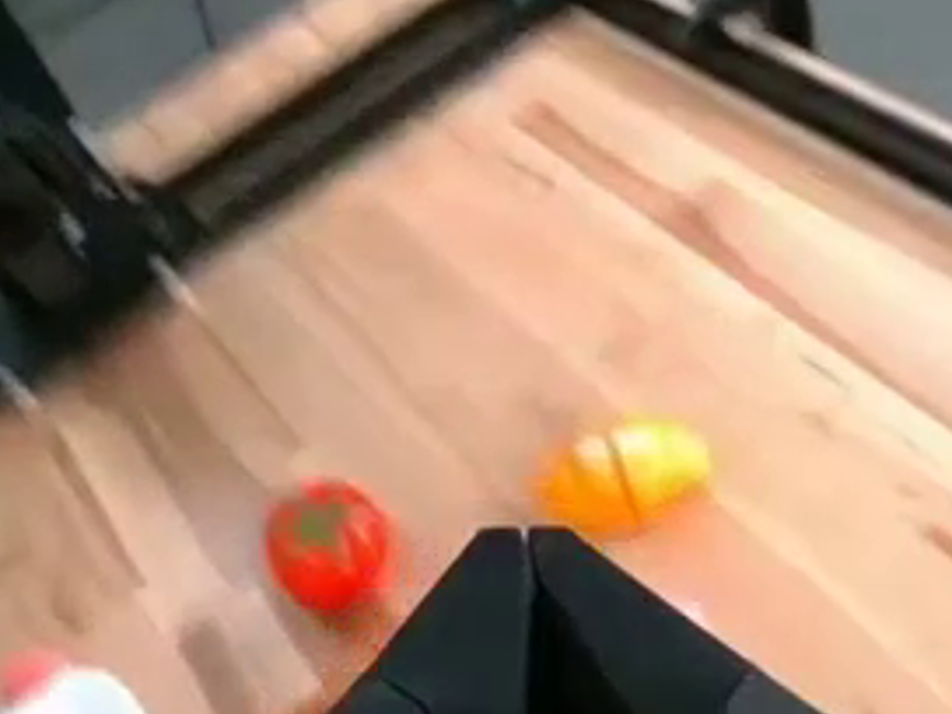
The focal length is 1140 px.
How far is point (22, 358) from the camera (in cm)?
64.0
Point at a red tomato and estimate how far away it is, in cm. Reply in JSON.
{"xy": [323, 523], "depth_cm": 47.2}
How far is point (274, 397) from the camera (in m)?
0.588
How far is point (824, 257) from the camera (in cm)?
53.8
